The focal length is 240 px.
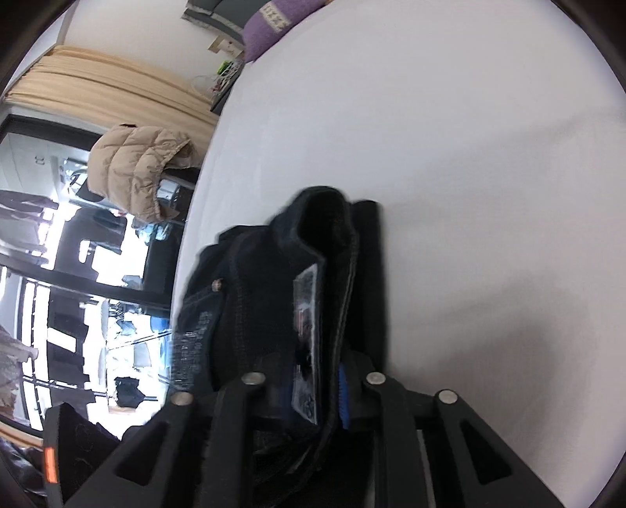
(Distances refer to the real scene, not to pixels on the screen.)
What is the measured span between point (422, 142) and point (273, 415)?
0.658 ft

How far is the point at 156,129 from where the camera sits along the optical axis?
3.087ft

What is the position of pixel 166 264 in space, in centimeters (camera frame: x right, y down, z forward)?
(-94.0, -2.6, 135.8)

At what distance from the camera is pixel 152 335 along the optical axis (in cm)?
201.2

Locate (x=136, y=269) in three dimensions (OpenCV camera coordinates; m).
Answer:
(-1.855, 0.016, 2.053)

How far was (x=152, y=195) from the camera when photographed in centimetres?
100.2

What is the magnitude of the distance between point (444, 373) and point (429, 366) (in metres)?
0.011

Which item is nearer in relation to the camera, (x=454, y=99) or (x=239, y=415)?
(x=239, y=415)

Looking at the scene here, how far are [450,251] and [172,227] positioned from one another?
165.2 cm

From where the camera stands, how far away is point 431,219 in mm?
146

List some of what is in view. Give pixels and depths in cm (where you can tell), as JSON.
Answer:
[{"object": "pants", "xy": [242, 297]}, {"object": "tan puffer jacket", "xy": [137, 168], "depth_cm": 90.3}]

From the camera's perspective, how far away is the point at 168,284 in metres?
1.347

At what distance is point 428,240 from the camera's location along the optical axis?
14.5 cm

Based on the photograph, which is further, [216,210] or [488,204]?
[216,210]

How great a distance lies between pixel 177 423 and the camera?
0.174 feet

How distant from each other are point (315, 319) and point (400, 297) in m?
0.075

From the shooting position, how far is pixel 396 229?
0.536ft
